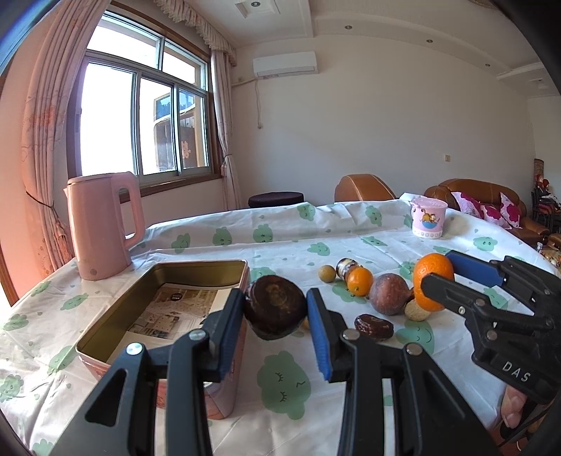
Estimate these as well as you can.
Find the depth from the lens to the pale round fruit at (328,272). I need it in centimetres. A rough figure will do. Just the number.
30

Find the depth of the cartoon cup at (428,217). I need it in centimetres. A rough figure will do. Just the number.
41

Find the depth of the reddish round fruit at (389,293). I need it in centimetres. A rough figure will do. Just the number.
20

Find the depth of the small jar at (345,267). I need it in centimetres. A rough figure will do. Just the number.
29

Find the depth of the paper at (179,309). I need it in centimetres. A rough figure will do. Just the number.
26

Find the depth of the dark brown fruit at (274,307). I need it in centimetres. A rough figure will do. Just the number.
11

